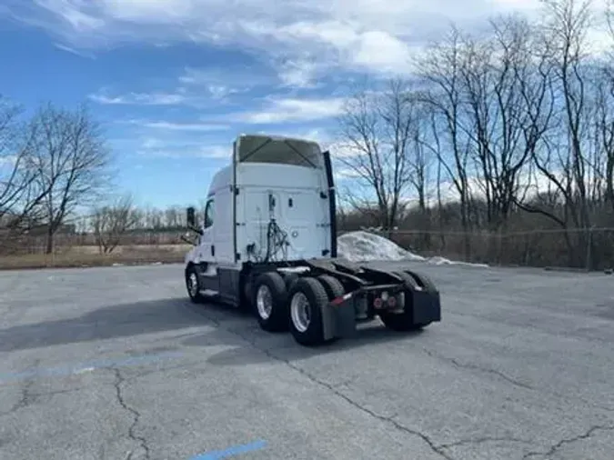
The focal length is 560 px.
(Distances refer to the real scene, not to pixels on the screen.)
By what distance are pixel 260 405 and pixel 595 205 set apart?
3022 centimetres

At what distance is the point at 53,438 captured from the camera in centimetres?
448

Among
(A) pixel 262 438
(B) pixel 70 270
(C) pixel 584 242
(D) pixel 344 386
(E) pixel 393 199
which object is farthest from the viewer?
(E) pixel 393 199

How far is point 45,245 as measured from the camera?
44250 mm

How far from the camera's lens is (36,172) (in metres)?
47.9

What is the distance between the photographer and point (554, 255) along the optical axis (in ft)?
76.2

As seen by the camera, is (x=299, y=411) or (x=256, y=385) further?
(x=256, y=385)

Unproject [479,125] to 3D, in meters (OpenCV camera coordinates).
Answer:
(11.63, -7.01, 37.69)

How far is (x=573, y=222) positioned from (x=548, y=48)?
997 centimetres

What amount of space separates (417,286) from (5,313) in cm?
942

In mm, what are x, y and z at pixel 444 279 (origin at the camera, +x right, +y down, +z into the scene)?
(4293, 1549, 17500)

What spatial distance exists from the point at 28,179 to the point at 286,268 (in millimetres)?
42852

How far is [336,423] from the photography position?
181 inches

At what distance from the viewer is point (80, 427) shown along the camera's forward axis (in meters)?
4.71

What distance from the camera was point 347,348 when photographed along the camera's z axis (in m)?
7.57

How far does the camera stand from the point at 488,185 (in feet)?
123

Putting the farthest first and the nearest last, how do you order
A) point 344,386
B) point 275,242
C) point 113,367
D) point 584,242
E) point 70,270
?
point 70,270 → point 584,242 → point 275,242 → point 113,367 → point 344,386

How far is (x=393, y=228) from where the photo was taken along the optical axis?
143ft

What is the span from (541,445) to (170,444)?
2.73 meters

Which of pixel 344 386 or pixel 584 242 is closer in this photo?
pixel 344 386

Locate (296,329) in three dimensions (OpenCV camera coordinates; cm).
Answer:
(-16, 145, 813)

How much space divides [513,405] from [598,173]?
31497mm

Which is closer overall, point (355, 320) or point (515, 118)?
point (355, 320)
